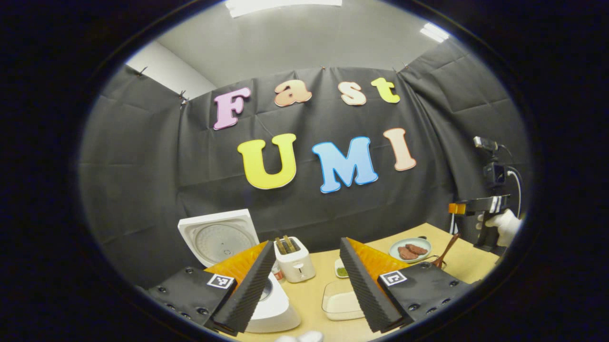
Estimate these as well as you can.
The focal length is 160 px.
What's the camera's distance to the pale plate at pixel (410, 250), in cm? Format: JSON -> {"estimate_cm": 47.8}
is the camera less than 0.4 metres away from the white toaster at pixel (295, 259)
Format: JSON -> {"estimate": false}
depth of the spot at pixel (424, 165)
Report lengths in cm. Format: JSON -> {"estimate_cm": 81.4}
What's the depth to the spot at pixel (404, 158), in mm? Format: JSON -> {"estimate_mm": 828}
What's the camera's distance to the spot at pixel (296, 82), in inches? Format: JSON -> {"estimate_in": 35.9}
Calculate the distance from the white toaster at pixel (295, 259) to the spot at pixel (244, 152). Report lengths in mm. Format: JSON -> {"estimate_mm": 709}
